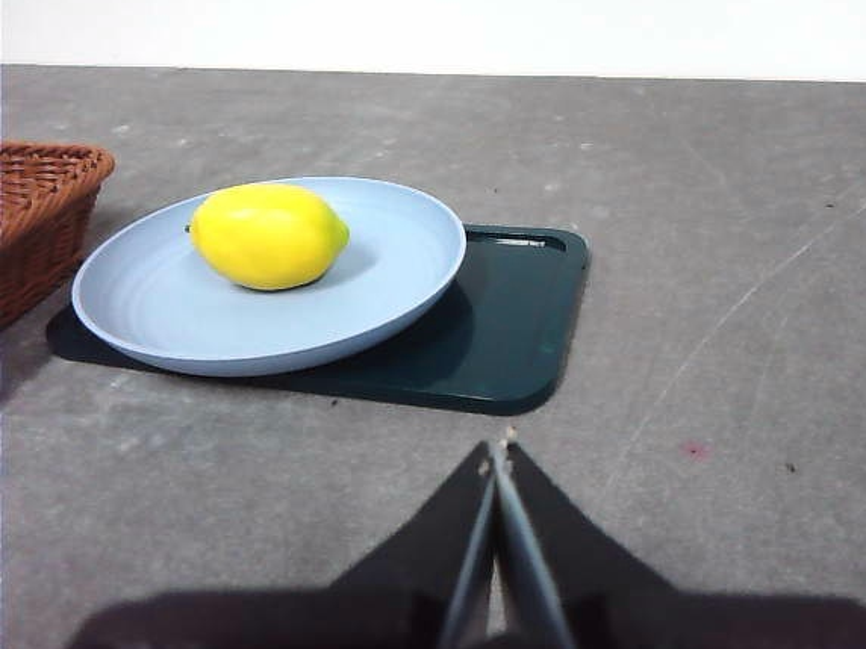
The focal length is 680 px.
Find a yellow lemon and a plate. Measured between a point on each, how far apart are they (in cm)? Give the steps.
Yellow lemon: pixel (264, 235), depth ≈ 34.1 cm
Plate: pixel (146, 292), depth ≈ 36.6 cm
Gap across the image ≈ 7.6 cm
Depth gap = 36.6 − 34.1 = 2.5 cm
Straight-line distance = √(gap across the image² + depth gap²) = √(7.6² + 2.5²) = 8.0 cm
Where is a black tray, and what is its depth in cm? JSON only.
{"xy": [486, 351], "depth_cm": 33.0}
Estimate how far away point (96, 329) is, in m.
0.303
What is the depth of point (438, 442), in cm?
28.9
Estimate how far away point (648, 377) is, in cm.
31.8
